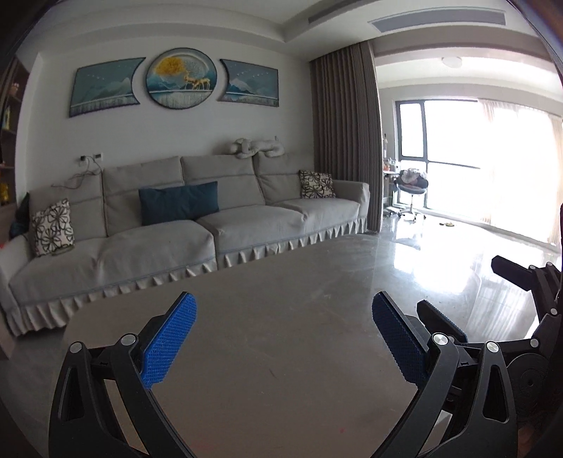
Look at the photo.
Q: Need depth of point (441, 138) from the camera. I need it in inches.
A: Around 113.0 in.
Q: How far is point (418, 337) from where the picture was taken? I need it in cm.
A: Around 6.8 cm.
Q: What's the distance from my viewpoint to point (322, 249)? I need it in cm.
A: It's about 87.9 cm away.
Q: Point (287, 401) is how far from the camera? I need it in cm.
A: Roughly 26.5 cm.
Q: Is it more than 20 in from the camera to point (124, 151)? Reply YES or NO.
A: YES
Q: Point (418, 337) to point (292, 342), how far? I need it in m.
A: Roughly 0.375 m.
